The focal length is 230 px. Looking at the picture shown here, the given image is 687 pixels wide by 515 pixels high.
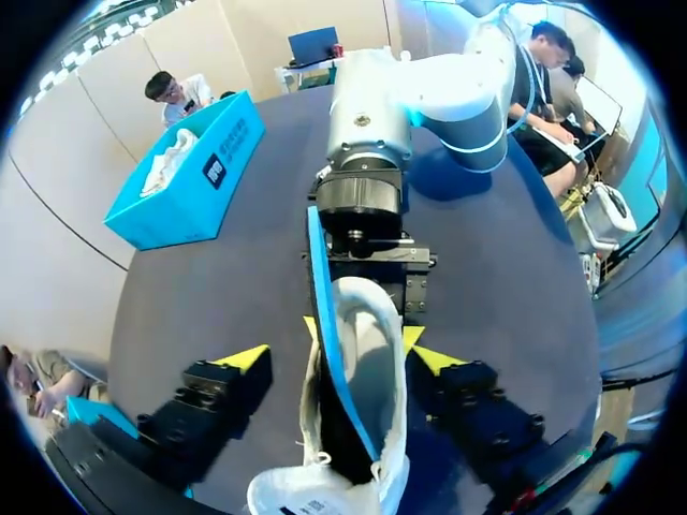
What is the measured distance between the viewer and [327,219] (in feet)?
0.529

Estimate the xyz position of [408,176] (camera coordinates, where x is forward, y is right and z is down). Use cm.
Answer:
(34.9, 11.2, -14.4)

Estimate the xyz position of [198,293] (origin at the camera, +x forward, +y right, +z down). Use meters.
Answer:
(0.317, -0.235, 0.050)

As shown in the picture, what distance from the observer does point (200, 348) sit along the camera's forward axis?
0.273 meters

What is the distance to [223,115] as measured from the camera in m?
0.344

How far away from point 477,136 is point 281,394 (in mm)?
379

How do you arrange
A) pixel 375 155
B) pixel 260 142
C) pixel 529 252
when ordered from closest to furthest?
pixel 375 155
pixel 529 252
pixel 260 142

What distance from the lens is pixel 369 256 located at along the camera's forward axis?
8.18 inches

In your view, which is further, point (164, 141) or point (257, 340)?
point (164, 141)

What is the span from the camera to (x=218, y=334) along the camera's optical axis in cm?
27.9

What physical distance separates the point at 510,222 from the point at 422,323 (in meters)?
0.217

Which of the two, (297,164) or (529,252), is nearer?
(529,252)

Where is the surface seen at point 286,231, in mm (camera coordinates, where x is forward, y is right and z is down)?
(339, -85, -48)

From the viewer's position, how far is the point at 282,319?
0.903 feet

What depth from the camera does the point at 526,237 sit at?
26.1 cm

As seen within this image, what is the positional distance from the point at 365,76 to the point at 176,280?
1.449 ft

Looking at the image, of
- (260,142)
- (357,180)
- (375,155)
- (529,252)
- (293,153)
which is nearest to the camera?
(357,180)

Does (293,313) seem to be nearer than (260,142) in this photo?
Yes

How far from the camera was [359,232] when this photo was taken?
0.174m

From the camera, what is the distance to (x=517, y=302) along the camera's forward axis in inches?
8.90

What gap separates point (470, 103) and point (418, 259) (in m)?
0.175

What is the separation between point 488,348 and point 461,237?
15.3 cm

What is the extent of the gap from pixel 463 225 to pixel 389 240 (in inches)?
6.39
